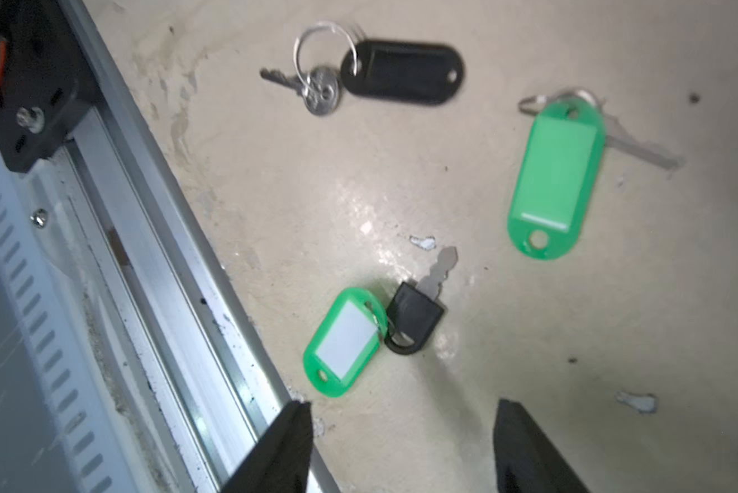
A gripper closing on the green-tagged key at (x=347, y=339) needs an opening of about 0.022 meters.
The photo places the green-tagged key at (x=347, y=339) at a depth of 0.138 meters.
